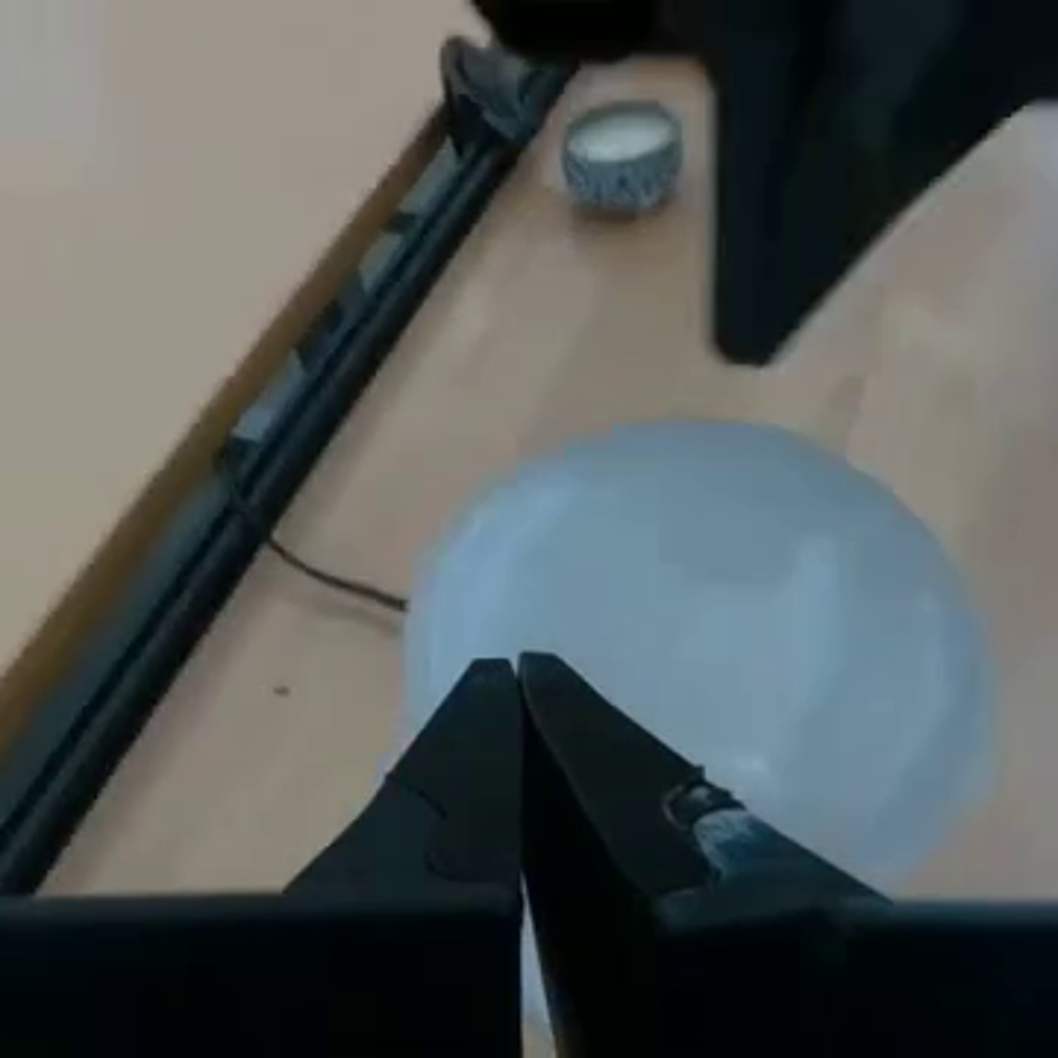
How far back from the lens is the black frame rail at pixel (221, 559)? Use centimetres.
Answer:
39.3 cm.
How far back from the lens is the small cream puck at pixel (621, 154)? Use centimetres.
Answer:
48.5 cm.
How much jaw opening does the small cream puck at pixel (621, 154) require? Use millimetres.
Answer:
61 mm or so.
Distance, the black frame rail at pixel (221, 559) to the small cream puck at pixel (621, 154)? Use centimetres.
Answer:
~29.0 cm
